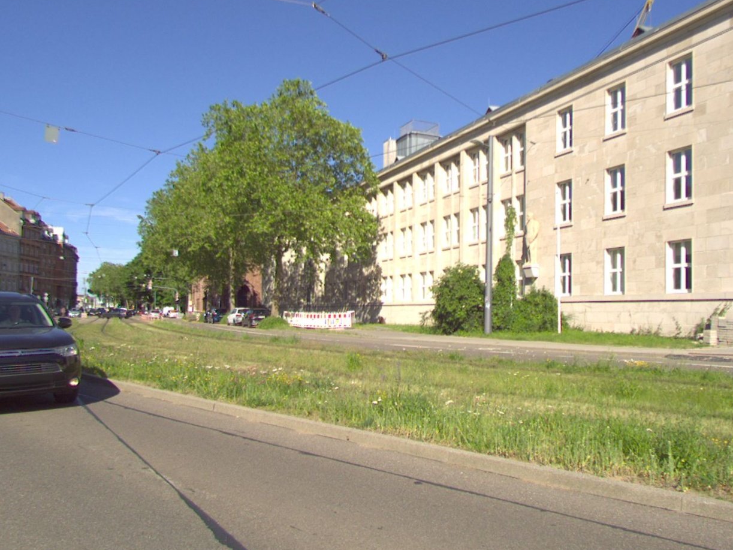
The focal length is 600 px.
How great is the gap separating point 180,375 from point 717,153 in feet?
67.6

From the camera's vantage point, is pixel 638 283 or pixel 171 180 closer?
pixel 638 283

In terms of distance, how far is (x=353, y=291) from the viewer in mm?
55564

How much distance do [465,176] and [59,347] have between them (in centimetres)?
3139

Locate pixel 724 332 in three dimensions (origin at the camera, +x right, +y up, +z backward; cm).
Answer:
(1235, -192, -2036)

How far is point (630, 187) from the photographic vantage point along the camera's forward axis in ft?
83.4

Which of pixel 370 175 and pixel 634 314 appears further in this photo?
pixel 370 175

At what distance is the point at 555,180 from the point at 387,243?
802 inches

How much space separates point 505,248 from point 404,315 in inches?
495

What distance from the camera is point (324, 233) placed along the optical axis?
3733 cm

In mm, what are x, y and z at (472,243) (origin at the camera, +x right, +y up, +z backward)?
(6582, 1883, -36970)

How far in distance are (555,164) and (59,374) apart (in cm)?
2598

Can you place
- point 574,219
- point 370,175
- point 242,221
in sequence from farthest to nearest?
point 370,175
point 242,221
point 574,219

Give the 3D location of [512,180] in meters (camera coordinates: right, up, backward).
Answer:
(8.17, 5.14, -33.51)

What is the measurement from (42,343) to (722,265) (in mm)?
21604

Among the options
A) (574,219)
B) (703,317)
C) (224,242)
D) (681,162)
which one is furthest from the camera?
(224,242)

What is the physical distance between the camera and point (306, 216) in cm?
3743

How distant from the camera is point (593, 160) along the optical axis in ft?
90.4

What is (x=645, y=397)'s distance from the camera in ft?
28.2

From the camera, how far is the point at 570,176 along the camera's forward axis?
2881 cm

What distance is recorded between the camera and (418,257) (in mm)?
43582

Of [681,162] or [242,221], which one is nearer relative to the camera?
[681,162]

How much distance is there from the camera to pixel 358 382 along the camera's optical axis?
33.8ft
